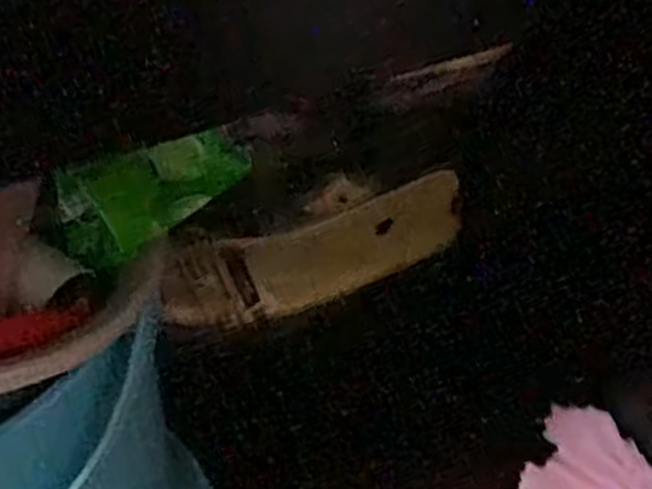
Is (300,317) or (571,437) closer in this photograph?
(571,437)

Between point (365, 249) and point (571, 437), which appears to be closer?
point (571, 437)

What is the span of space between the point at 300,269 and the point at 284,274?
0.014 m

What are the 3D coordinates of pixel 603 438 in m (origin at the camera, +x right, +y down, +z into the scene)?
(0.198, 0.139, 0.652)

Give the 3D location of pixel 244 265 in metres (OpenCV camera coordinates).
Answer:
(-0.064, 0.017, 0.718)

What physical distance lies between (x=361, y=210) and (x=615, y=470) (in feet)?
0.902

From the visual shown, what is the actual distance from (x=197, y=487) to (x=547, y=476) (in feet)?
0.799

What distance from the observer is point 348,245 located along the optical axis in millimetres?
756

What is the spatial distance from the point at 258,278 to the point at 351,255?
0.281ft

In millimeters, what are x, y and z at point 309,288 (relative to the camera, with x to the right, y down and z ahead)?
(-14, 37, 762)

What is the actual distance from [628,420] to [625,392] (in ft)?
0.065

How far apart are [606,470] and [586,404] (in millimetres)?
60

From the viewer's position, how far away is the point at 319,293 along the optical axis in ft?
2.519

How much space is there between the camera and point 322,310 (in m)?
0.775

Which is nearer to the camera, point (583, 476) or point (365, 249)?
point (583, 476)

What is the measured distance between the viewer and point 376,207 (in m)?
0.747

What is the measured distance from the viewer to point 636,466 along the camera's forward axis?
24.64 inches

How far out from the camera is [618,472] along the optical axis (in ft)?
2.058

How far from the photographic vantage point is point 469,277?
72.7 cm

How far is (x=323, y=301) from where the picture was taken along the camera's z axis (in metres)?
0.775

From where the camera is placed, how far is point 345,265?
76.9 centimetres
